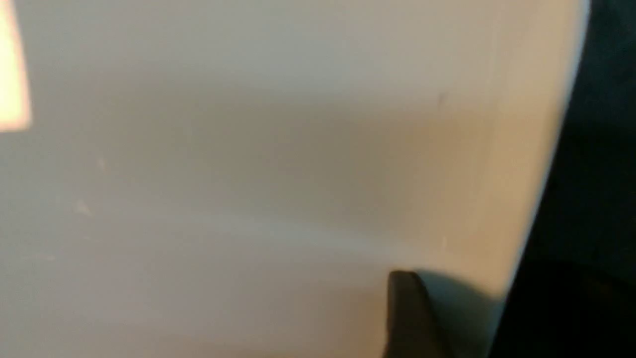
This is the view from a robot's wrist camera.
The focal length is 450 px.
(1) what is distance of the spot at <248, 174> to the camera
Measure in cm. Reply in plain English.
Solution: From the viewpoint of this photo, the spot at <248, 174> is 12.4 cm away.
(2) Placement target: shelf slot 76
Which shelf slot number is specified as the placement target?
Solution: Slot 76
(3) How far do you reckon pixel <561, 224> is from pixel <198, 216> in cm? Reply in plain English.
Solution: The real-world distance between pixel <561, 224> and pixel <198, 216> is approximately 9.6 cm.
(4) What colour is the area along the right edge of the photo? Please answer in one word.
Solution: Black
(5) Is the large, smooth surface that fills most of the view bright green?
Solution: No, the large surface is a pale greyish-beige.
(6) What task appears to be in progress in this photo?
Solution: Unclear from this close, blurry view
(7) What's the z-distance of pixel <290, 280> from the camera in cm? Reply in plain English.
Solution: Measured from the camera, pixel <290, 280> is 12.7 cm away.
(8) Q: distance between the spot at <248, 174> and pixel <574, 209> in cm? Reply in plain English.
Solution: The 3D distance between the spot at <248, 174> and pixel <574, 209> comes to 8.4 cm.
